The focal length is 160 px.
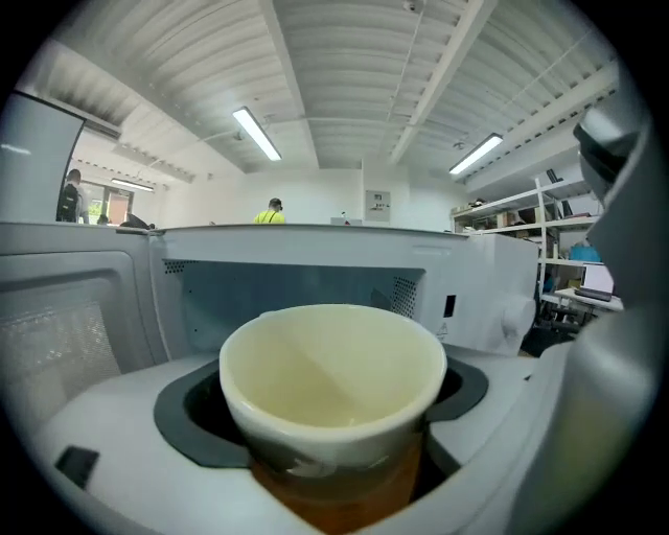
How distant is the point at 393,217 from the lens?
2829 millimetres

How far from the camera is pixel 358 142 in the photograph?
7.744 ft

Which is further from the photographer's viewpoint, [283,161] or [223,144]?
[283,161]

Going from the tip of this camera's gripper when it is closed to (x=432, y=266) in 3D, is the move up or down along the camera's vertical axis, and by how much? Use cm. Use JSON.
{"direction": "up", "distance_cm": 5.3}

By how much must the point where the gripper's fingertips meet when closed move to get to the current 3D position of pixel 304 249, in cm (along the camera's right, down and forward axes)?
(-3.4, -6.9, 2.7)

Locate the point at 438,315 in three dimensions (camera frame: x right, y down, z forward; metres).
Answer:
(0.098, 0.046, 0.128)

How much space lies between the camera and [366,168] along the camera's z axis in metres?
2.771

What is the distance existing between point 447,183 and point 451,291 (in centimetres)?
419.8

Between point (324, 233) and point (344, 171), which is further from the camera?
point (344, 171)

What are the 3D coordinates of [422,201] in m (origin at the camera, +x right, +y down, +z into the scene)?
(1.864, -1.369, 2.914)

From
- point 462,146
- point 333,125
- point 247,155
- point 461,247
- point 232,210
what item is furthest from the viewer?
point 232,210

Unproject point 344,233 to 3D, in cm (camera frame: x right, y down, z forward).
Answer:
(0.9, -2.9, 13.5)

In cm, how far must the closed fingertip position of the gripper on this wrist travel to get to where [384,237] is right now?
9.0

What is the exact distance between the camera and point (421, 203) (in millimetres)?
2916

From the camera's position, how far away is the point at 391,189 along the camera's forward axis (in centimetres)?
279.2

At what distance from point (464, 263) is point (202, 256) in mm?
260

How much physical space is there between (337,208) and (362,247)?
10.293 ft

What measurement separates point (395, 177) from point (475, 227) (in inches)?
81.59

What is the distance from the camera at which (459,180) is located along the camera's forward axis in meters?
2.890

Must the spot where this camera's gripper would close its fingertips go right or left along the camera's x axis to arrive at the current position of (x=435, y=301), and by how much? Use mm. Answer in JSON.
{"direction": "right", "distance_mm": 85}

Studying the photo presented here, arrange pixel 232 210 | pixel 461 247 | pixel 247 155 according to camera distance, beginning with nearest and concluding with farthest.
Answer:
pixel 461 247, pixel 247 155, pixel 232 210

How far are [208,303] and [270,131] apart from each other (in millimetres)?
2932

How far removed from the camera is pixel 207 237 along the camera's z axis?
0.449ft

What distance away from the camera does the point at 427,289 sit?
130 mm

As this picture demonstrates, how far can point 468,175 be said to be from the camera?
8.862ft

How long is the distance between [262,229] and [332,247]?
6.6 cm

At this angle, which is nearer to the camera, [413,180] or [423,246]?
[423,246]
